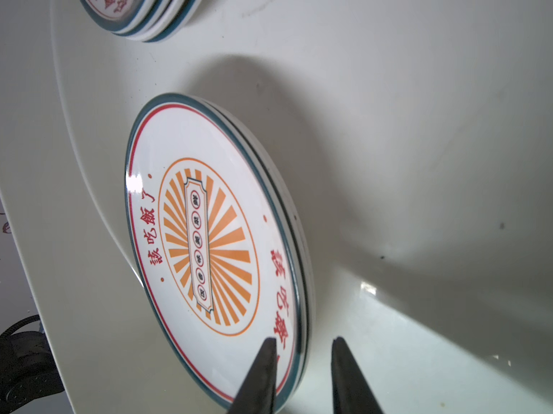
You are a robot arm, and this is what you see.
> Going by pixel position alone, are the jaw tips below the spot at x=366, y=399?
no
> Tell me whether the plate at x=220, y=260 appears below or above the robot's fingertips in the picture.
above
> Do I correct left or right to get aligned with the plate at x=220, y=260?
left
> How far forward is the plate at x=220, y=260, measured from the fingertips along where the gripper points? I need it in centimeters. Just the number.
5.8
